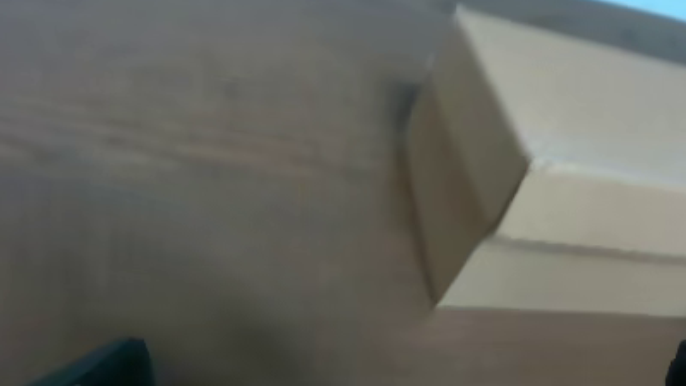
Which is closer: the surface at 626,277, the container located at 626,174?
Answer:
container located at 626,174
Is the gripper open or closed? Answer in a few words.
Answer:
It is open
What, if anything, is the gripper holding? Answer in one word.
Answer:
Nothing
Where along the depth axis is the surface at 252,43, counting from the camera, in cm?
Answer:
40.7
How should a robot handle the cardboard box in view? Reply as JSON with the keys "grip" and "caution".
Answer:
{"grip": "hold opposite sides firmly but gently", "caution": "avoid squeezing hard enough to crush the cardboard"}
